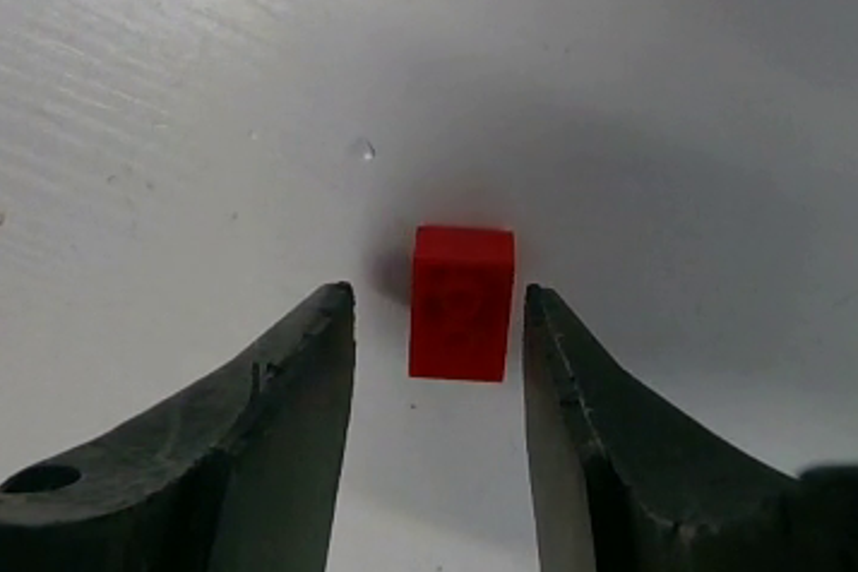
Q: How far should the end effector advance along its axis to be level with the small red square plastic brick @ x=462, y=267?
A: 5 millimeters.
